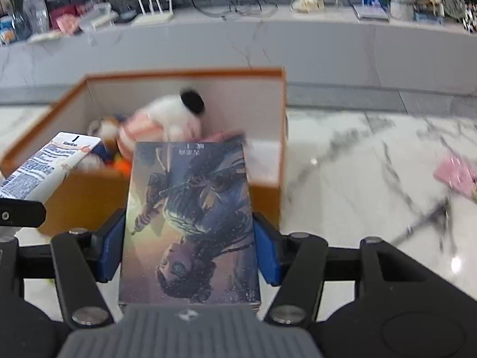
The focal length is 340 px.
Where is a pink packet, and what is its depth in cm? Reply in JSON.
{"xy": [461, 175], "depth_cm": 34.1}
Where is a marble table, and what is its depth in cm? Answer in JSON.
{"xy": [375, 177], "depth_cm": 38.2}
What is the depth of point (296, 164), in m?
0.430
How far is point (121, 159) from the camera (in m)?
0.422
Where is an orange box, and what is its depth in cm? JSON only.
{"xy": [268, 190], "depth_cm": 24.6}
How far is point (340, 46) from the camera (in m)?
1.299
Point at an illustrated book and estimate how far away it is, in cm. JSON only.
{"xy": [191, 222], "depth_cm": 12.5}
